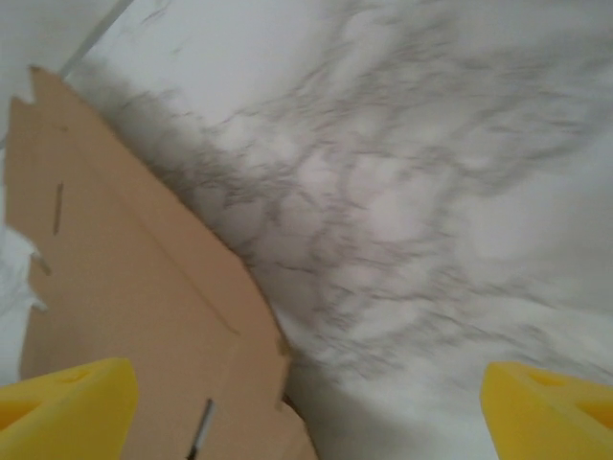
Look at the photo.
Suppose two grippers wait at opposite side edges of the image. Which one, right or left, has the longer reach to the cardboard near (137, 283)?

right

If the camera pans left, does the cardboard near (137, 283) leave the frame earlier or later than whatever is at the centre right now?

later

